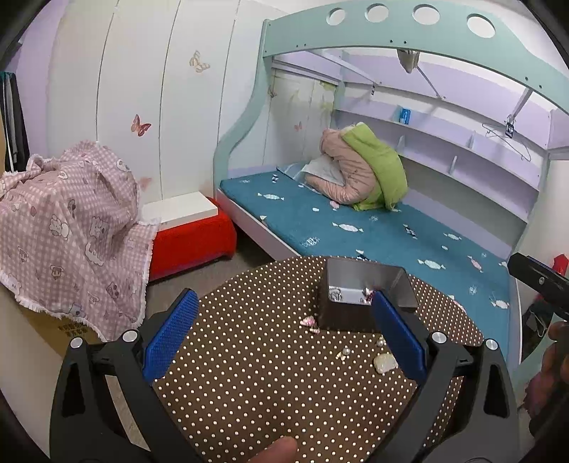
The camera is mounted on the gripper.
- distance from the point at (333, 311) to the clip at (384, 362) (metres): 0.11
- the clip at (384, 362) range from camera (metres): 0.24
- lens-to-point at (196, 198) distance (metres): 1.29
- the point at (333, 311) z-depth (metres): 0.27
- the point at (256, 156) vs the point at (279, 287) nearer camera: point at (279, 287)
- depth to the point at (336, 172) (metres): 1.41
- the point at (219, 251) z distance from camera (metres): 1.32
